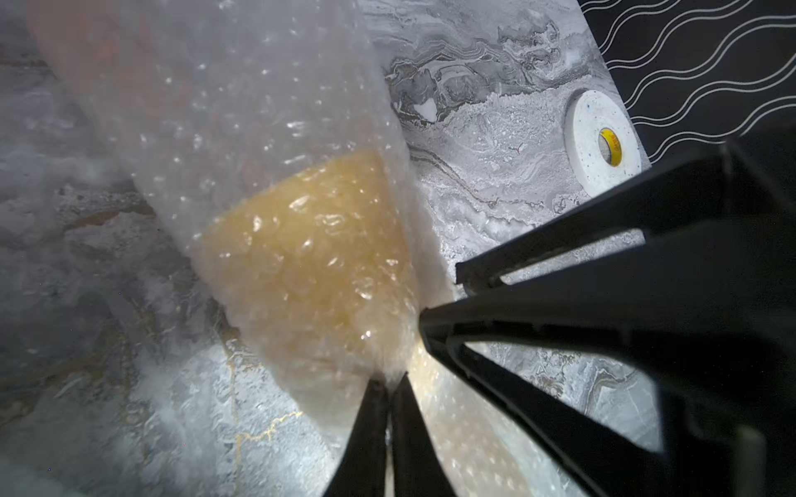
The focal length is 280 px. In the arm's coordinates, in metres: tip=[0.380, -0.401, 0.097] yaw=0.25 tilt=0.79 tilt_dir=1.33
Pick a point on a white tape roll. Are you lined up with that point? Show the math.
White tape roll: pixel (595, 123)
Going straight down, the gripper lands at: (336, 355)
Offset right in the image ≈ 0.276 m
Offset up in the image ≈ 0.209 m
Image right, in the arm's axes = (cos(yaw), sin(yaw)) = (cos(0.25), sin(0.25)) = (0.969, 0.247)
Image up, in the arm's axes = (-sin(yaw), cos(yaw)) = (-0.247, 0.969)
Move = offset right * image right + offset up * image up = 0.276 * (0.969, 0.247) + 0.209 * (-0.247, 0.969) = (0.216, 0.271) m
Target = tip + move = (0.380, -0.401) + (0.216, 0.271) = (0.596, -0.130) m
Length of the move = sqrt(0.216^2 + 0.271^2) = 0.347 m
Lined up (within 0.02 m)? 0.347 >= 0.02, so no
